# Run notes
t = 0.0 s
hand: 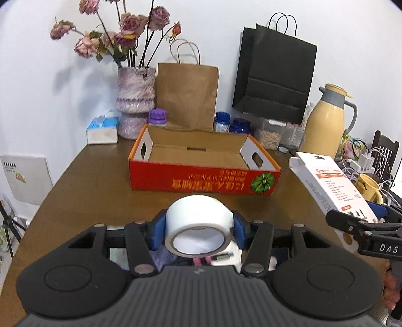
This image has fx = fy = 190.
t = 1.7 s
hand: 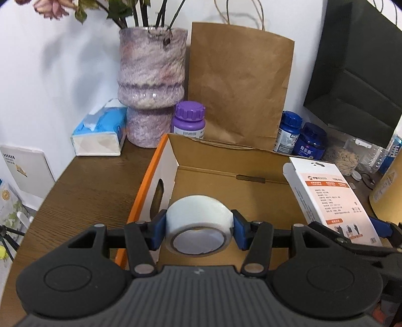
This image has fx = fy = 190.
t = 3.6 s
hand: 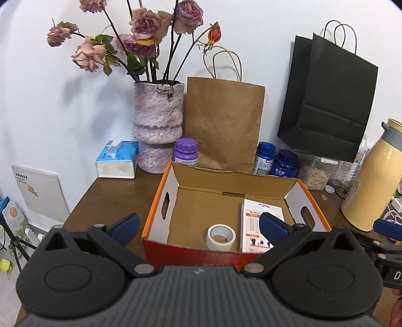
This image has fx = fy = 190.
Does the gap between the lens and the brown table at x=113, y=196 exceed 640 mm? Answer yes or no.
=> no
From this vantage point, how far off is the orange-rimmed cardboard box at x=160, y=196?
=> Roughly 326 mm from the viewpoint.
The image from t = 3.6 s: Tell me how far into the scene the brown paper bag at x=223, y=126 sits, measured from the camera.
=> Looks like 468 mm.
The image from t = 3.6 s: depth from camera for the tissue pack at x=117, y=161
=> 434 mm or so.
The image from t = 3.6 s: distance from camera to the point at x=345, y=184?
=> The point at x=345, y=184 sits about 580 mm away.
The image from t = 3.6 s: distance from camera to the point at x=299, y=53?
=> It's about 385 mm away.
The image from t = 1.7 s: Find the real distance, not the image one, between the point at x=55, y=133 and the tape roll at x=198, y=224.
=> Straight line: 640 mm.
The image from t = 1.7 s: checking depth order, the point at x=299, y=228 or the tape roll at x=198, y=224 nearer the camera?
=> The point at x=299, y=228 is closer to the camera.
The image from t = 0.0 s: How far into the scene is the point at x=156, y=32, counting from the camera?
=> It's about 518 mm away.
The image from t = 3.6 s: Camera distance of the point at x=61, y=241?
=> Estimated at 71 mm.
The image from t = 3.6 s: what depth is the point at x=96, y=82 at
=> Its depth is about 482 mm.
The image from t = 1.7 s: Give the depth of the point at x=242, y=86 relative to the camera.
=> The point at x=242, y=86 sits about 323 mm away.
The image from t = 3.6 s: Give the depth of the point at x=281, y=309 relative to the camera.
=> 38 mm from the camera.
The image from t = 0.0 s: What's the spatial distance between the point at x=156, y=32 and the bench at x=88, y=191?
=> Somewhere around 557 mm.
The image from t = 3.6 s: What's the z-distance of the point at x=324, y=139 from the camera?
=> 428 mm, roughly.
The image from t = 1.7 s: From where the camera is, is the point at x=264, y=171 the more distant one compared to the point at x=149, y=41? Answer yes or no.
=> yes
